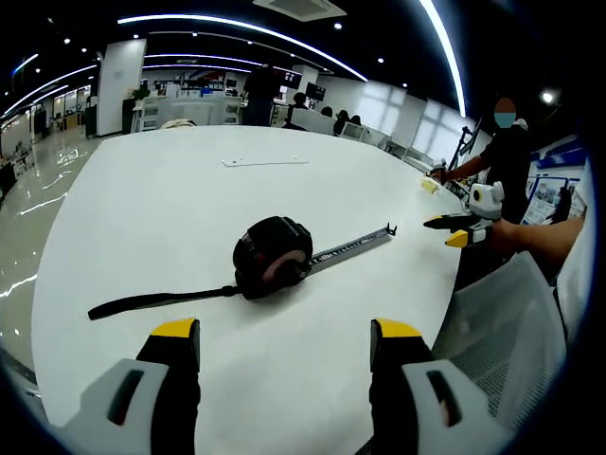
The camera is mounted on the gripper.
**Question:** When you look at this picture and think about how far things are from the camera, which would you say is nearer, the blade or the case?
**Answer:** the case

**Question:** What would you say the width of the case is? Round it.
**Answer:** around 0.08 m

